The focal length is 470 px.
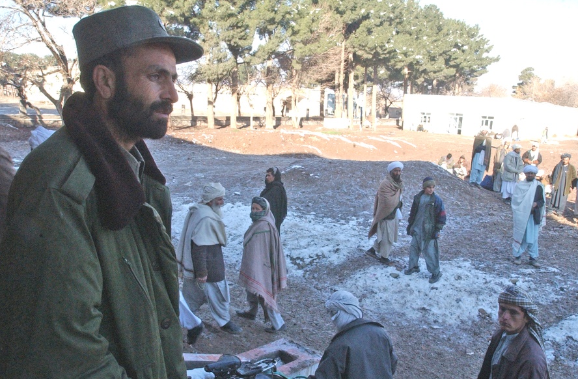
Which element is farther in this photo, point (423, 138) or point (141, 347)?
point (423, 138)

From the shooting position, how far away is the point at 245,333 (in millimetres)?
5917

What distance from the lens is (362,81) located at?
48.9 m

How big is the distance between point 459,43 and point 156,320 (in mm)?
53874

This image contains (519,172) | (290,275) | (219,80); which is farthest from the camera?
(219,80)

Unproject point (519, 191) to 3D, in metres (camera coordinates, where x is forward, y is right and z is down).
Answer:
(8.49, 4.20, 0.04)

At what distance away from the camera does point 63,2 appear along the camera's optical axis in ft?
72.8

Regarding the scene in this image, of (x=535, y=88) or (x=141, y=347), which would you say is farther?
(x=535, y=88)

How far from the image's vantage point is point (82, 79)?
51.6 inches

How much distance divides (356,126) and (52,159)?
140ft

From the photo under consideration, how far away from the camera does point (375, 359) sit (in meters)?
3.11

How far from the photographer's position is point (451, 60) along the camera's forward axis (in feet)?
161

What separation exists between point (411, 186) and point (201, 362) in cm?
1035

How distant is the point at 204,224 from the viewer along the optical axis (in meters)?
5.45

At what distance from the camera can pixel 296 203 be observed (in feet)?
38.8

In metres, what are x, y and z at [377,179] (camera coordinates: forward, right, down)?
(13.67, 2.61, -0.30)

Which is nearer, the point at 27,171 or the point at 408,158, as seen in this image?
the point at 27,171

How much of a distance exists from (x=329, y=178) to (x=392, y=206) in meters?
5.40

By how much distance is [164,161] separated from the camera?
19.7m

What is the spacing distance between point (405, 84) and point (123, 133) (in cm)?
4959

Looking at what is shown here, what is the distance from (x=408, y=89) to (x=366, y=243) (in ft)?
176

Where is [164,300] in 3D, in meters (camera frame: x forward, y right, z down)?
(1.30, -0.35, 0.31)

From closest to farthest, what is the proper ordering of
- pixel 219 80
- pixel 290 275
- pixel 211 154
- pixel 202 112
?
pixel 290 275 → pixel 211 154 → pixel 219 80 → pixel 202 112
